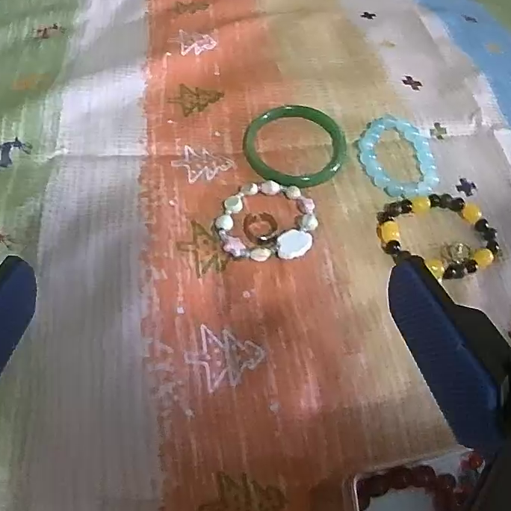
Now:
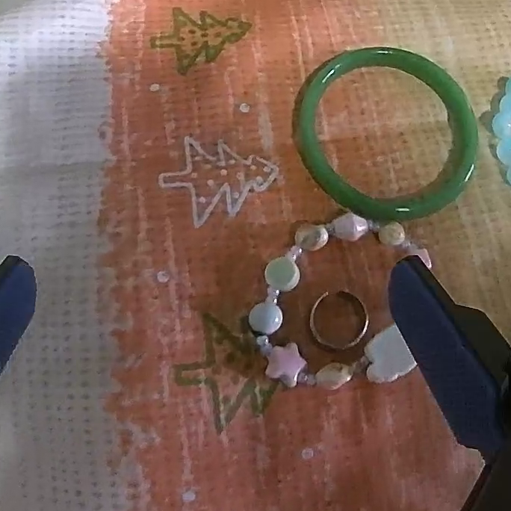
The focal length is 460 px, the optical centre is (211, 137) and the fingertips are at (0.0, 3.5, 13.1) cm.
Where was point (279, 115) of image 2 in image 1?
[235, 138]
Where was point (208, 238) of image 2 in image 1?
[196, 188]
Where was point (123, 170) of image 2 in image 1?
[152, 158]
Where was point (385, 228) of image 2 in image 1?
[288, 189]
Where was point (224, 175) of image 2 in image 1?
[205, 163]
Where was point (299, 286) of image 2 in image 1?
[242, 210]
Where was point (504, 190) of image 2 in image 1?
[364, 177]
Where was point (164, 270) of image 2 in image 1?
[173, 199]
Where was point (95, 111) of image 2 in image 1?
[136, 130]
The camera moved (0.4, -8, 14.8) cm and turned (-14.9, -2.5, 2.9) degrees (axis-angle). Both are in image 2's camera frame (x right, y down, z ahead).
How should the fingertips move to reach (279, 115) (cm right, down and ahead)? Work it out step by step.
In image 1: (235, 138)
Lens distortion: small
Without the rotation = (235, 138) rotated by (14.9, 2.5, -2.9) degrees = (253, 14)
Disparity in y = 14 - 115 = -101 px
Pixels from centre = 14 - 137 = -123 px
Depth = (focal length × move down - pixels from centre × move ahead) / disparity = (460 × (-8) - (-123) × 14.8) / (-101) = (-3680 - (-1820.4)) / (-101) = -1859.6 / (-101) = 18.4 cm
Right of the camera = (x - centre x) × depth / focal length = (279 - 211) × 18.4 / 460 = 2.7 cm
Down from the camera = (y - centre y) × depth / focal length = (115 - 137) × 18.4 / 460 = -0.9 cm
From the fingertips = (right, down, depth) - fingertips = (2.7, -0.9, 18.4) - (0.0, 3.5, 13.1) = (2.7, -4.4, 5.3) cm
If I closed now, would that point be between the fingertips? no
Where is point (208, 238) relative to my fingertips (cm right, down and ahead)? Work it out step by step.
In image 1: (196, 188)
Lens distortion: small
Without the rotation = (196, 188) rotated by (14.9, 2.5, -2.9) degrees = (216, 68)
Disparity in y = 68 - 238 = -170 px
Pixels from centre = 68 - 137 = -69 px
Depth = (focal length × move down - pixels from centre × move ahead) / disparity = (460 × (-8) - (-69) × 14.8) / (-170) = (-3680 - (-1021.2)) / (-170) = -2658.8 / (-170) = 15.6 cm
Right of the camera = (x - centre x) × depth / focal length = (208 - 211) × 15.6 / 460 = -0.1 cm
Down from the camera = (y - centre y) × depth / focal length = (238 - 137) × 15.6 / 460 = 3.4 cm
From the fingertips = (right, down, depth) - fingertips = (-0.1, 3.4, 15.6) - (0.0, 3.5, 13.1) = (-0.1, -0.1, 2.5) cm
If I closed now, would that point be between the fingertips? no
